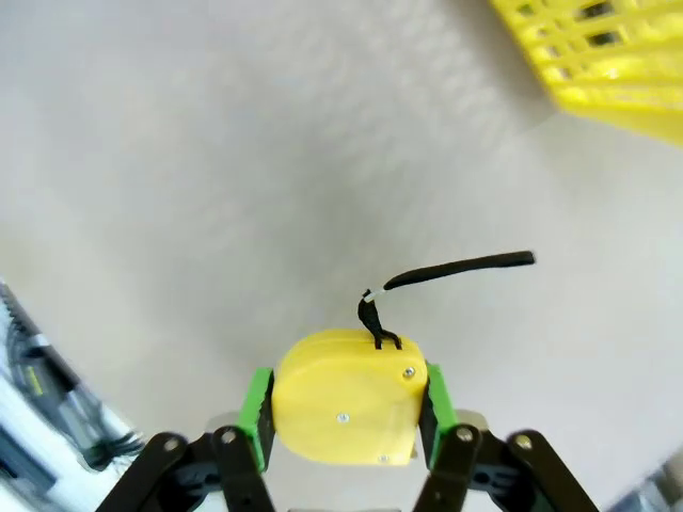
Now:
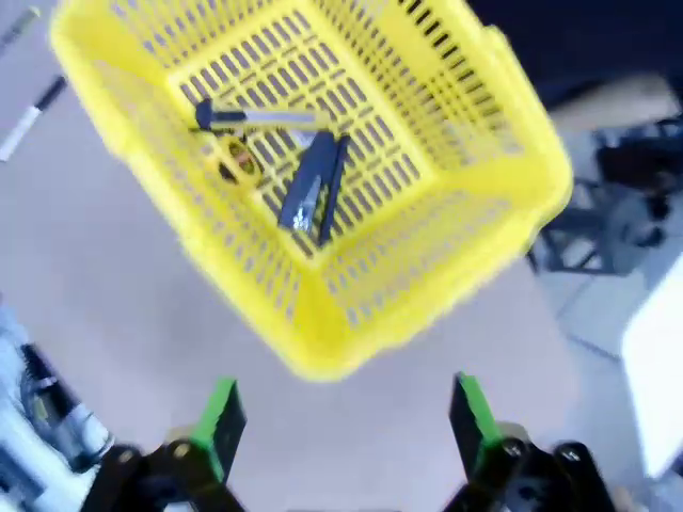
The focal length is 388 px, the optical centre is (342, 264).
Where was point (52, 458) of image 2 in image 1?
[61, 442]
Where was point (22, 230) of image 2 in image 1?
out of view
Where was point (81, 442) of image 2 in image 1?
[99, 424]
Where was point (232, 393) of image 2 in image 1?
on the gripper
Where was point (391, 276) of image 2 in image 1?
out of view
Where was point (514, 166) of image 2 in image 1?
out of view
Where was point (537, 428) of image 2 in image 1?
out of view
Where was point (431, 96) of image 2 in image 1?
out of view
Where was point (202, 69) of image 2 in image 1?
out of view
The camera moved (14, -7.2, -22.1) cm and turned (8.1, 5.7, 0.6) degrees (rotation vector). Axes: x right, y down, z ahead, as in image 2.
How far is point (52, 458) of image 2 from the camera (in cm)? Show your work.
In image 1: (61, 442)
Lens distortion: too large to triangulate
Depth ≈ 55.9 cm
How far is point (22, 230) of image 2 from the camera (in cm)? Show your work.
In image 1: out of view, so can't triangulate
Depth ≈ 37.0 cm
